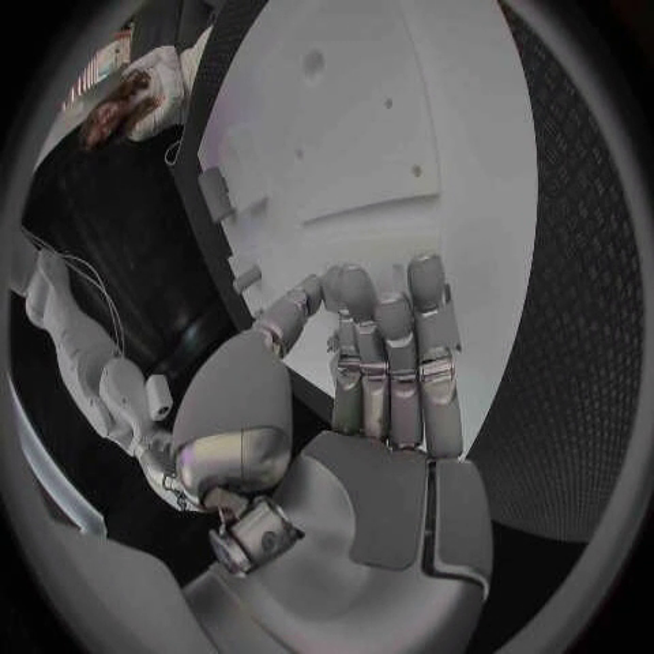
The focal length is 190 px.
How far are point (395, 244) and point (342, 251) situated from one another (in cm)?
4.2

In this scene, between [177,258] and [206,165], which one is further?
[177,258]

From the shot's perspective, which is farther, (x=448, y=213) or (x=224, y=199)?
(x=224, y=199)

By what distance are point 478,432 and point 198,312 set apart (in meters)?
1.488

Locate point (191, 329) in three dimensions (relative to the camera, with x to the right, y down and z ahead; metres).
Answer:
(-0.995, 0.012, 1.091)

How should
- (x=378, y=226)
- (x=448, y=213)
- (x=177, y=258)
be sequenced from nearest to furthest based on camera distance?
(x=448, y=213), (x=378, y=226), (x=177, y=258)

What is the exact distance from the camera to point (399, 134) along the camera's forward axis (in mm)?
69

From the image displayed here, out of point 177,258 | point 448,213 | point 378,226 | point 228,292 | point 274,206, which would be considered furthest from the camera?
point 177,258

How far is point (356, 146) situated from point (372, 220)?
0.126 ft

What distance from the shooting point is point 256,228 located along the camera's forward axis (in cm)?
19.9

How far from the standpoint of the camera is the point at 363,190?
0.096 m

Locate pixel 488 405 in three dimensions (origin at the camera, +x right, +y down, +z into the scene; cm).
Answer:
(12.8, 5.1, 11.4)

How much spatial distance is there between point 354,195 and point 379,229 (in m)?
0.023

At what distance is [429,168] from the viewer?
0.069 metres

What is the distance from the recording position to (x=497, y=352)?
9.3cm

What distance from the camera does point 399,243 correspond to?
99mm

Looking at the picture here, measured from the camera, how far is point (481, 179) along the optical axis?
0.060 meters

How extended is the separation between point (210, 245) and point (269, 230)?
0.313 m

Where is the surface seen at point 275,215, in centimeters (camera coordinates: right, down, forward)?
(-5.5, -8.8, 16.6)

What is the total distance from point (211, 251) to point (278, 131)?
38.9cm

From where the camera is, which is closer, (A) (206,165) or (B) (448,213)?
(B) (448,213)

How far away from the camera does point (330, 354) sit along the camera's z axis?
0.237m

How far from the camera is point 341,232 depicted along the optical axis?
5.14 inches
